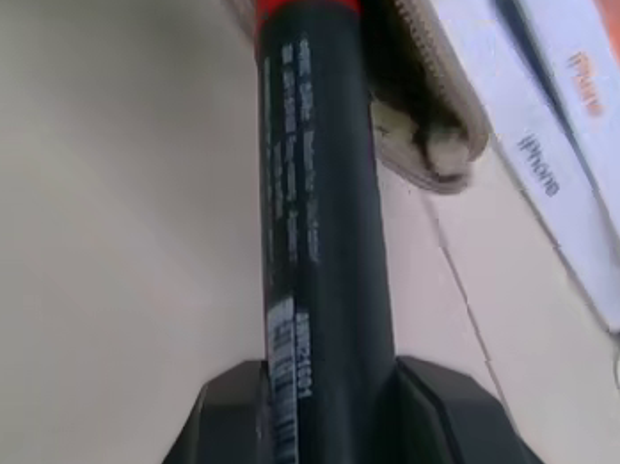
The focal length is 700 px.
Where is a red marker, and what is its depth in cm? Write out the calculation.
Position in the image: (320, 280)
Opposite edges: (264, 270), (385, 263)
Size in pixels = sqrt((385 - 264)**2 + (270 - 263)**2) = 121 px
True size ~ 1.7 cm
Distance from the camera = focal length * true size / size in pixels = 700 * 1.7 / 121 = 9.8 cm
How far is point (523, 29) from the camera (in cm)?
32.2
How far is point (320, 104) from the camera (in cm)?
10.3
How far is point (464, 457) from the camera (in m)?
0.069
